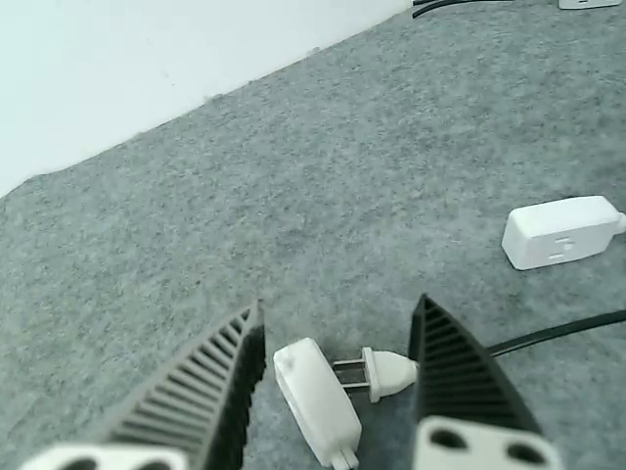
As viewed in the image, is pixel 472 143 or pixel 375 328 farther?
pixel 472 143

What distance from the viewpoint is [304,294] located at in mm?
257

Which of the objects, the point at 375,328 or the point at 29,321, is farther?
the point at 29,321

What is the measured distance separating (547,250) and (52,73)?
0.397 metres

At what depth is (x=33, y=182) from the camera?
1.370ft

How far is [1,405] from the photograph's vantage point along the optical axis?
25.6cm

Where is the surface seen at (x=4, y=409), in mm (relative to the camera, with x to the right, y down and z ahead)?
(-177, 100, 253)

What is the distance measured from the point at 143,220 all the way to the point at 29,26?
0.591ft

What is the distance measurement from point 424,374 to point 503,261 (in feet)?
0.556

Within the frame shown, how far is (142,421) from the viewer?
3.18 inches

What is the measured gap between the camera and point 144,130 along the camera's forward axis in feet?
1.420

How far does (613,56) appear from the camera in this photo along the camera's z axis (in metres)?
0.339

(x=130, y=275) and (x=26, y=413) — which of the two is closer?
(x=26, y=413)

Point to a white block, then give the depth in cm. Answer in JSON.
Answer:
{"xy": [313, 401], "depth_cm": 18.7}

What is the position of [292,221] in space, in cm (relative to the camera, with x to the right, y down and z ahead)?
(-1.2, -1.0, 30.0)

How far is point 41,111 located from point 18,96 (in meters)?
0.020

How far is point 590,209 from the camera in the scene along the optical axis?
0.715ft

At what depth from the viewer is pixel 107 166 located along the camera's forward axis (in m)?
0.406
